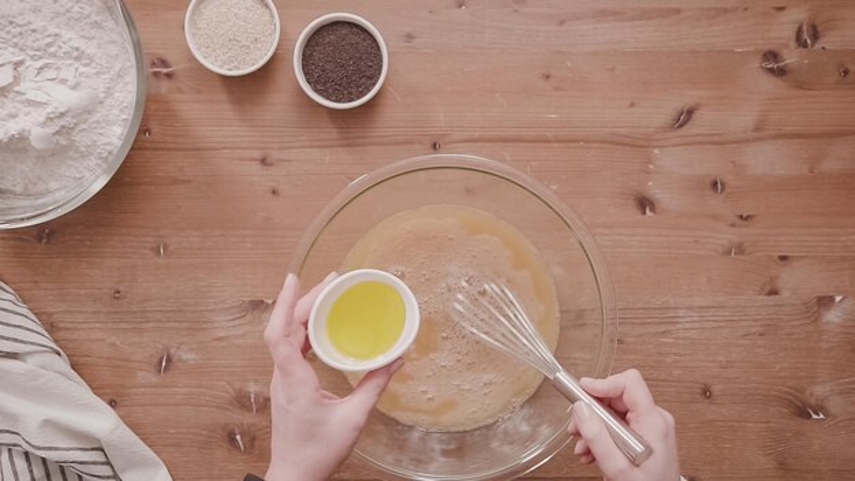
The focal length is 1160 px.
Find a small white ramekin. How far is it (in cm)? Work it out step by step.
Position in the image: (324, 312)
Endpoints: (309, 342), (415, 299)
Size in the image = sqrt((415 - 309)^2 + (342 - 299)^2) = 114 px
Real size: about 8.8 cm
Depth = focal length * real size / size in the image = 1160 * 8.8 / 114 = 89.5 cm
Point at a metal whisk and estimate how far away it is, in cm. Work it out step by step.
Position in the image: (533, 351)
Endpoints: (462, 286), (648, 457)
Size in the image = sqrt((648 - 462)^2 + (457 - 286)^2) = 253 px
Real size: about 21.3 cm
Depth = focal length * real size / size in the image = 1160 * 21.3 / 253 = 97.7 cm
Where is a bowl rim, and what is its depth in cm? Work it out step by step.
Position in the image: (312, 32)
Endpoints: (309, 23), (373, 97)
Size in the image = sqrt((373 - 309)^2 + (97 - 23)^2) = 98 px
Real size: about 8.6 cm
Depth = focal length * real size / size in the image = 1160 * 8.6 / 98 = 101.8 cm
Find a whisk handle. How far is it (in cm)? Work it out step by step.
Position in the image: (608, 417)
Endpoints: (555, 375), (649, 457)
Size in the image = sqrt((649 - 555)^2 + (457 - 375)^2) = 125 px
Real size: about 9.2 cm
Depth = focal length * real size / size in the image = 1160 * 9.2 / 125 = 85.4 cm
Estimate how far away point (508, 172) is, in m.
1.00
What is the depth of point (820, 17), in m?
1.04
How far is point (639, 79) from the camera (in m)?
1.04
